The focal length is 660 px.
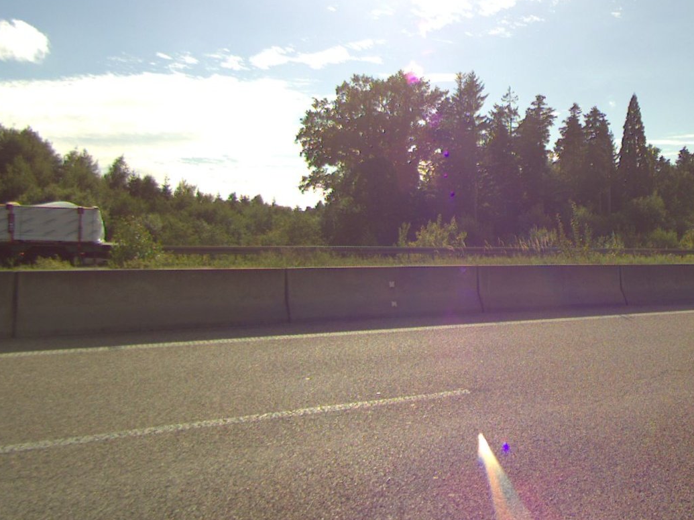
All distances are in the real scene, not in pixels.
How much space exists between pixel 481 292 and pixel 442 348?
13.5ft

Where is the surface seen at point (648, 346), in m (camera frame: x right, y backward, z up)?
(3.80, -7.93, -1.07)

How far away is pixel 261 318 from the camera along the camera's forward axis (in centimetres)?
1028

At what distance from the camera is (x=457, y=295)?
11562 millimetres

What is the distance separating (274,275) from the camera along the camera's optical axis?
34.7 feet

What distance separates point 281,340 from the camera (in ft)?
28.2

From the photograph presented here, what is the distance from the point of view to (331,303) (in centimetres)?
1075

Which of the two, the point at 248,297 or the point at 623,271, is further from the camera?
the point at 623,271

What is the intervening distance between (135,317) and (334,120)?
234 feet

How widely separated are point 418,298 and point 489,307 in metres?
1.42

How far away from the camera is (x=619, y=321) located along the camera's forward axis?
10.2 m

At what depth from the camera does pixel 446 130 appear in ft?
252

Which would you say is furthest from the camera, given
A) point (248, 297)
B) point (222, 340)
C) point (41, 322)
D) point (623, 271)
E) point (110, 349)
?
point (623, 271)

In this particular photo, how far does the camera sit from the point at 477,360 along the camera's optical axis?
716cm

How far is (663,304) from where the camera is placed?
12443 millimetres

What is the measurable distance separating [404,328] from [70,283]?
14.8 feet

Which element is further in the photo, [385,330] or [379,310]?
[379,310]

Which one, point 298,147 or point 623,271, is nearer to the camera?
point 623,271

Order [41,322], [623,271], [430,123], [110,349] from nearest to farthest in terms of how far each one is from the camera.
1. [110,349]
2. [41,322]
3. [623,271]
4. [430,123]

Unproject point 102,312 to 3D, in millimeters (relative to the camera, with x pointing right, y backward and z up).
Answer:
(-3229, -9620, -665)

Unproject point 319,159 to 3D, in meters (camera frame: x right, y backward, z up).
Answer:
(-2.78, -71.50, 10.29)

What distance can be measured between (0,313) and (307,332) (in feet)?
12.5

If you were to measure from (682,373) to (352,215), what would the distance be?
69143 millimetres
